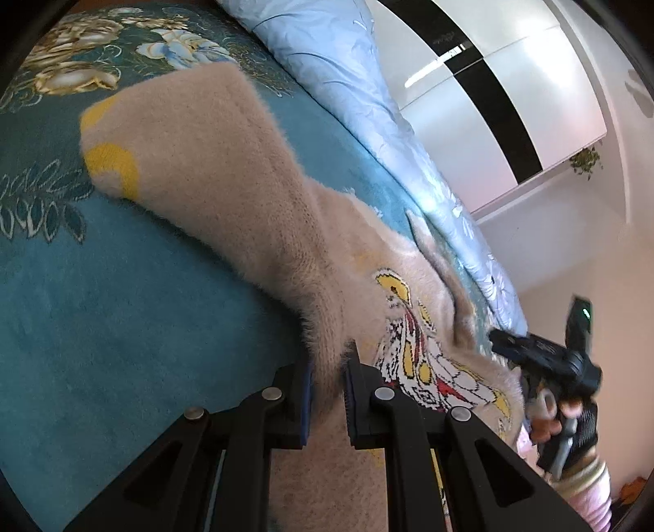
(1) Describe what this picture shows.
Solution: A wrist-view shot of black gripper jaws over a fuzzy beige garment with a butterfly design on a teal floral bedspread, with a hand holding another black gripper device at the right.
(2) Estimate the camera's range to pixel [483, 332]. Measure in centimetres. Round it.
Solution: 58 centimetres.
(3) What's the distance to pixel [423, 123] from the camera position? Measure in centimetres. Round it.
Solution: 136 centimetres.
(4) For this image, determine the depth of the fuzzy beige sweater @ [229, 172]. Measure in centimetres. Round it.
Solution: 12 centimetres.
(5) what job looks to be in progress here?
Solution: Folding or spreading out a garment on a bed
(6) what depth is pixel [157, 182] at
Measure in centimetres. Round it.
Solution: 11 centimetres.
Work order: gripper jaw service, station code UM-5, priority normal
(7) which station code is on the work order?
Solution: UM-5
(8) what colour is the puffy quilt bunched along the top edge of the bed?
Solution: It's light blue.
